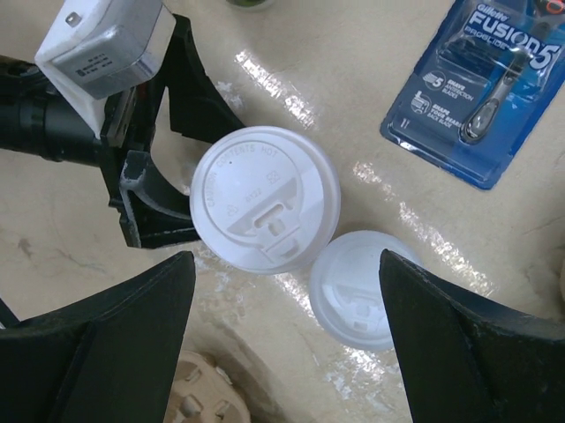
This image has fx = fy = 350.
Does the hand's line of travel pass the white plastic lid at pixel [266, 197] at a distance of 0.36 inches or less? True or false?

false

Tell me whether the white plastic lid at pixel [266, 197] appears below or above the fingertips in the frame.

above

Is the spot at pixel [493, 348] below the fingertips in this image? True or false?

true

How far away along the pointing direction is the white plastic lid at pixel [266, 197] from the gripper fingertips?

0.052 metres

